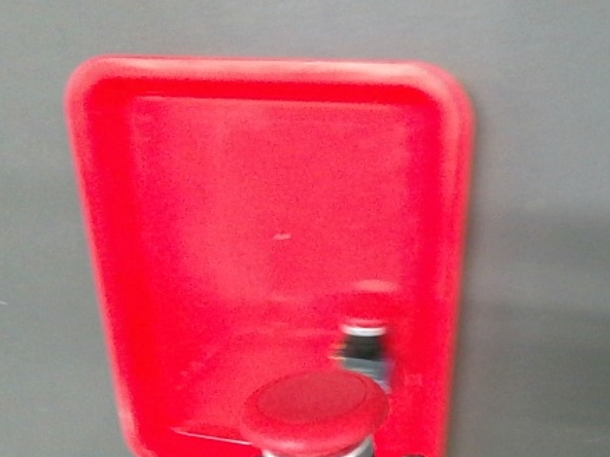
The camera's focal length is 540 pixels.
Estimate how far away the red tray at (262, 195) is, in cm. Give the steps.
Physical size ≈ 26.8 cm
Edges: (96, 268), (459, 274)
Size in pixels = sqrt((459 - 96)^2 + (274 - 268)^2) = 363 px
Distance from the camera = focal length * physical size / size in pixels = 540 * 26.8 / 363 = 39.9 cm
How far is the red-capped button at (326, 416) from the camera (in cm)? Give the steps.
Physical size ≈ 3.7 cm
Edges: (243, 416), (386, 416)
Size in pixels = 386 - 243 = 143 px
Distance from the camera = focal length * physical size / size in pixels = 540 * 3.7 / 143 = 14.0 cm
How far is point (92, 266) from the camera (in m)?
0.434
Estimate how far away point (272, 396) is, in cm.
14.8
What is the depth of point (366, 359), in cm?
38.4
